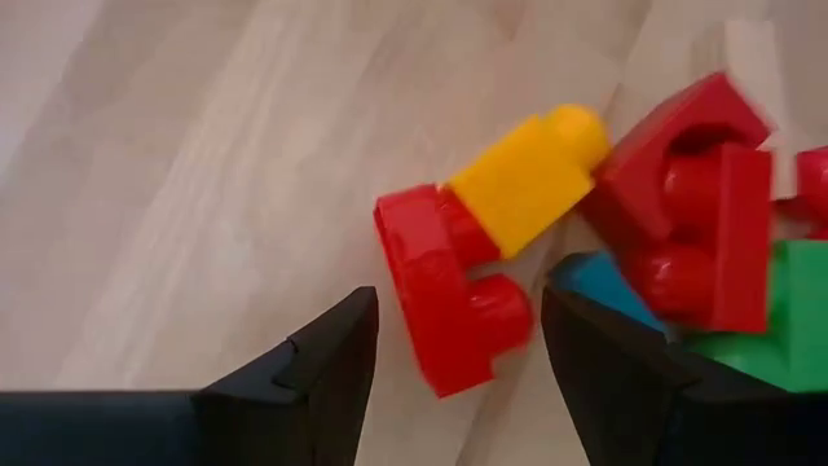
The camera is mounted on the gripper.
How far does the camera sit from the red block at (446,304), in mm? ~129 millimetres.
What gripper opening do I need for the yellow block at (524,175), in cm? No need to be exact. ~3 centimetres.
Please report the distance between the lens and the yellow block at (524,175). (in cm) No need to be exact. ~13 centimetres.
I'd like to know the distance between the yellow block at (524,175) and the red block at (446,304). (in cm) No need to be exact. ~5 centimetres.
